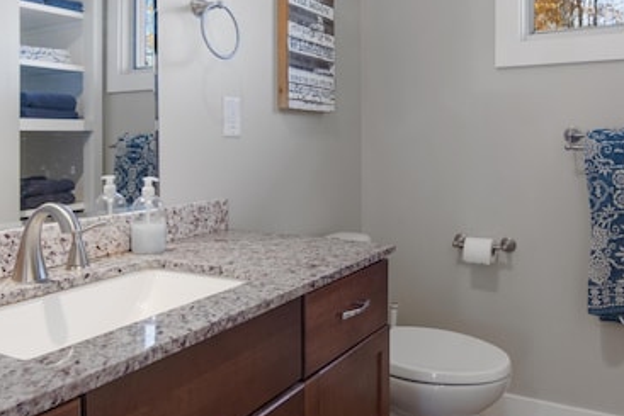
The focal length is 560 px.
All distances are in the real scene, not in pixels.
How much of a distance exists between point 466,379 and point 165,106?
1.17 metres

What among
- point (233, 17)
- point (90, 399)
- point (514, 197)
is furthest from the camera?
point (514, 197)

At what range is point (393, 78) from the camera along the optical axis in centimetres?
243

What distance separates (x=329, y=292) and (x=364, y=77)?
59.9 inches

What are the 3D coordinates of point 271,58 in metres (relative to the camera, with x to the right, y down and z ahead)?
(-0.14, -0.53, 1.96)

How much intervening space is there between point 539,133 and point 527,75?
235mm

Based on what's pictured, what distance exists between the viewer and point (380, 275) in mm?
1425

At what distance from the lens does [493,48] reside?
218 centimetres

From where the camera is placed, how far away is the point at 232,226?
184 centimetres

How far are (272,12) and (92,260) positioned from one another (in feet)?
3.45

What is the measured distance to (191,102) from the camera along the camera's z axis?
1661mm

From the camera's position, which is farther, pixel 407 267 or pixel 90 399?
pixel 407 267

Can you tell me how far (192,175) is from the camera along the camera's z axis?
5.52 ft

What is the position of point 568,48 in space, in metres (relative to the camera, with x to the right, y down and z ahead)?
(0.98, -0.61, 2.02)

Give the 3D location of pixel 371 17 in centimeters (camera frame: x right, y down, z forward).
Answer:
(27, -86, 245)

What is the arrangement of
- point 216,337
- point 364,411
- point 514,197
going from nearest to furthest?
1. point 216,337
2. point 364,411
3. point 514,197

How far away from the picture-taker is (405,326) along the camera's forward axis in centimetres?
230

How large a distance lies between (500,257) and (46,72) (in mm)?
1739

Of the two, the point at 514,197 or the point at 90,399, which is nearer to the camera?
the point at 90,399

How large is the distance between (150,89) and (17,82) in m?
0.33

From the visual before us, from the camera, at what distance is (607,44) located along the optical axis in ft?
6.40

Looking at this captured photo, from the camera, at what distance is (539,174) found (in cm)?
214

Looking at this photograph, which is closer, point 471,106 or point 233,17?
point 233,17
